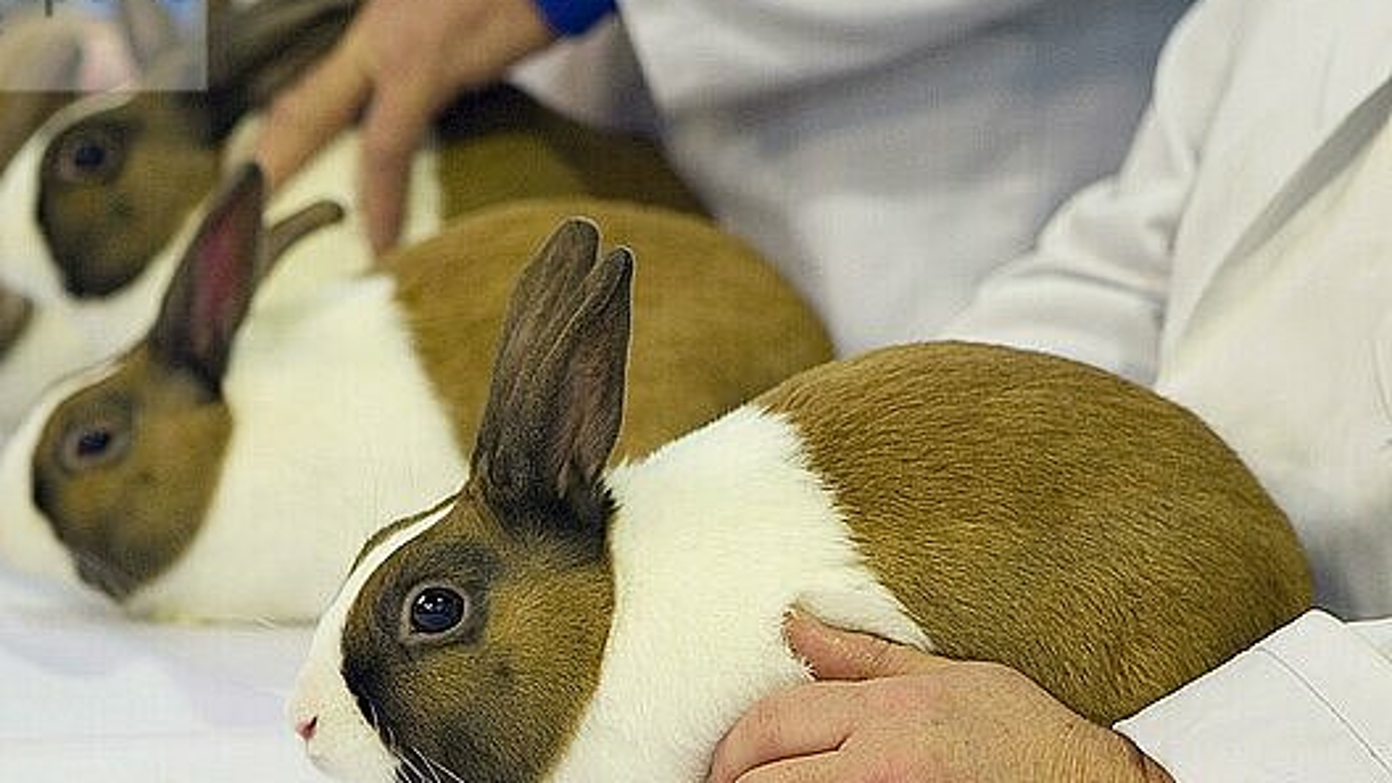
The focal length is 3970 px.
The dutch rabbit near (750, 525) is at a depth of 1115 mm.
